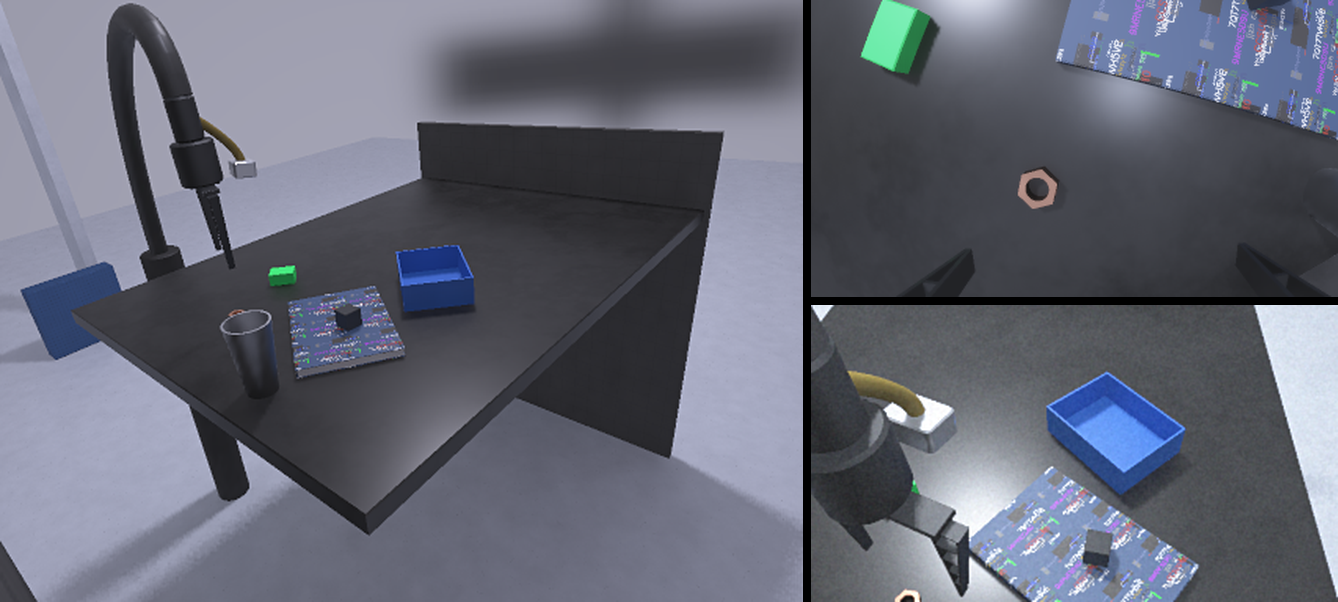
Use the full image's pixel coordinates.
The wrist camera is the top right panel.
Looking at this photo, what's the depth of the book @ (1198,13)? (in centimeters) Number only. 21.9
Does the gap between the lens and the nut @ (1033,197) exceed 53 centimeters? no
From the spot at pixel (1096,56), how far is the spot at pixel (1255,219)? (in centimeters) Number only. 17.7
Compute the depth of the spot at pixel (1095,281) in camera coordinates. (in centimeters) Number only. 26.2
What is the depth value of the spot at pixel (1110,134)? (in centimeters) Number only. 24.7
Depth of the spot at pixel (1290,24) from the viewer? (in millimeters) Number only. 215
